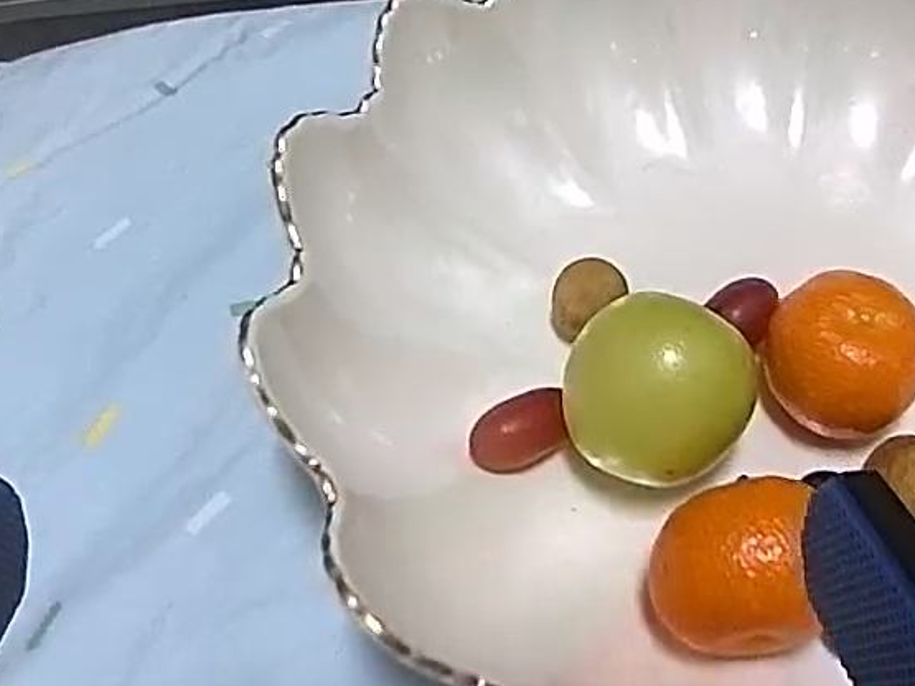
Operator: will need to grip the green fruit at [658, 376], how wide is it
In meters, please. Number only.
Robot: 0.046
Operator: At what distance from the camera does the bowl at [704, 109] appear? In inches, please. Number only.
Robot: 13.0
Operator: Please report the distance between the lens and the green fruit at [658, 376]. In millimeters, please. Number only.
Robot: 232
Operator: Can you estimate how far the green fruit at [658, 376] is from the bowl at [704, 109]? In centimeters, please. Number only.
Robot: 12.8
